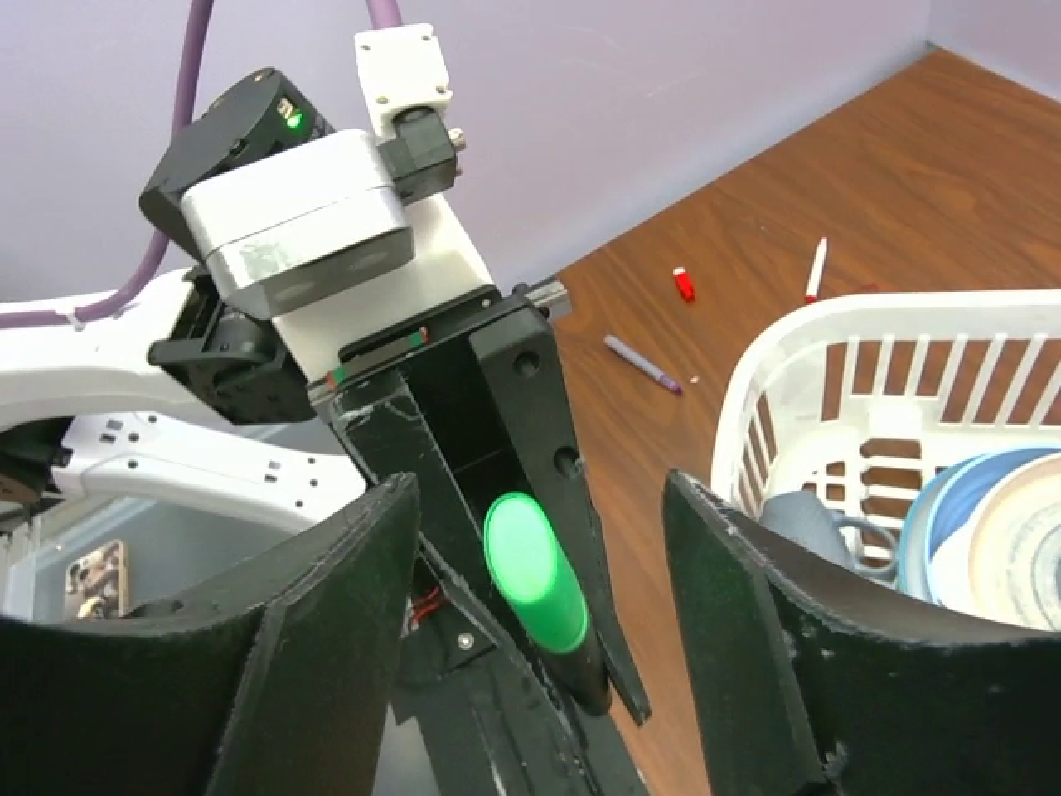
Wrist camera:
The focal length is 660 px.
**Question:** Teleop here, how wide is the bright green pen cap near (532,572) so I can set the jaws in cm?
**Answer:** 1.5 cm

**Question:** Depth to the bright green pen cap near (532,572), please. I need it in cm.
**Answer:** 13.3 cm

